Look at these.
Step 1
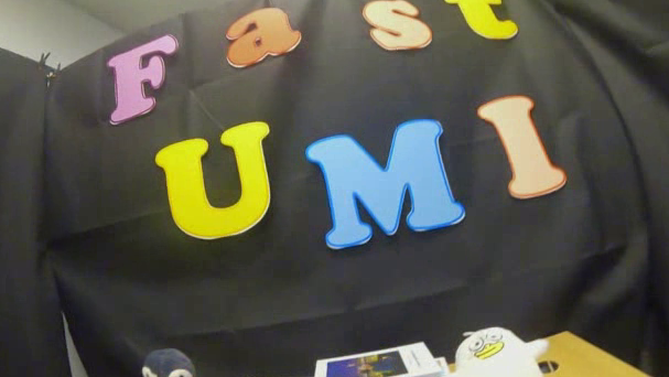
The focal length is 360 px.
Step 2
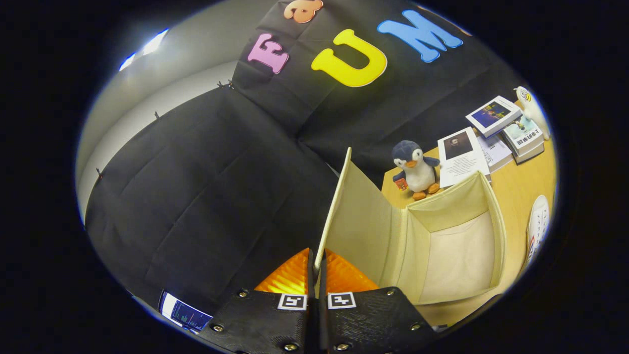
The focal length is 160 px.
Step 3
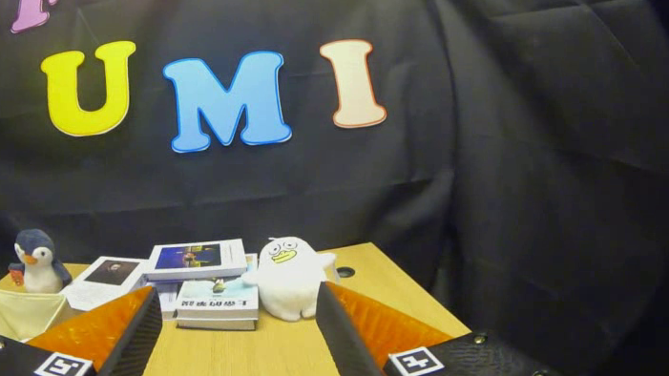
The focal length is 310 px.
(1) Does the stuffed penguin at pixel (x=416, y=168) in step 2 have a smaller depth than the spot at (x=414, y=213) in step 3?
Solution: yes
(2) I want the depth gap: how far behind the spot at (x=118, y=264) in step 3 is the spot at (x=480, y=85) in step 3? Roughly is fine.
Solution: 0.24 metres
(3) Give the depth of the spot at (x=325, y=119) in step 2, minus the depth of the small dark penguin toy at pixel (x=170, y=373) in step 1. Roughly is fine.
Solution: 0.41 metres
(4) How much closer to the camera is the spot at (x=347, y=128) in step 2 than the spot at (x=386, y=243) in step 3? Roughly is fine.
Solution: 0.15 metres
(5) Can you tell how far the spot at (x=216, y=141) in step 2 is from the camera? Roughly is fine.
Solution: 0.78 metres
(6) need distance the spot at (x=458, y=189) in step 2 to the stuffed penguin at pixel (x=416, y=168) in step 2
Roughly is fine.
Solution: 0.23 metres
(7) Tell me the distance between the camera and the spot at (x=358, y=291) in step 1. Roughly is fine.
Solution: 0.88 metres
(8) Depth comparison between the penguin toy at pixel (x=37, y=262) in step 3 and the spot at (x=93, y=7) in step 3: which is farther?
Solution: the spot at (x=93, y=7) in step 3
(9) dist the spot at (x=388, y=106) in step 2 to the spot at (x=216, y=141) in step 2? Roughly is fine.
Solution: 0.91 metres
